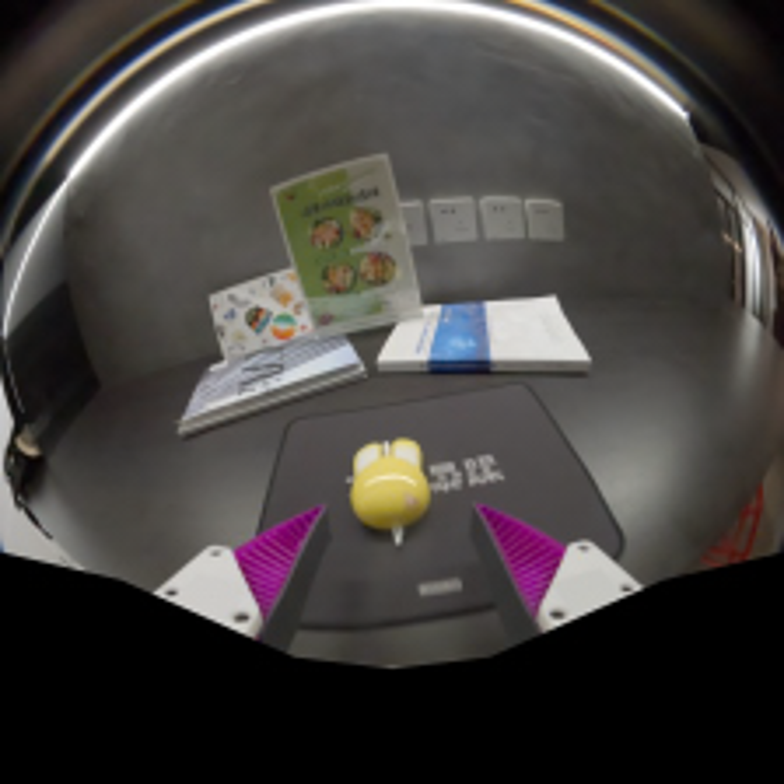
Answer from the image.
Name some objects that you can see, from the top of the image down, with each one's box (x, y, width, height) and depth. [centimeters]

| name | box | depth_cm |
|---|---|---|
| green menu sign | [273, 154, 147, 182] | 48.0 |
| white wall socket | [430, 196, 50, 46] | 52.6 |
| white wall socket | [480, 196, 45, 46] | 52.1 |
| white wall socket | [399, 200, 28, 45] | 52.0 |
| white wall socket | [525, 200, 39, 42] | 51.2 |
| white patterned card | [210, 270, 102, 90] | 58.3 |
| white book | [378, 298, 214, 73] | 43.2 |
| white book | [178, 336, 190, 102] | 45.9 |
| black mouse pad | [259, 385, 364, 245] | 28.2 |
| yellow computer mouse | [350, 438, 80, 104] | 21.2 |

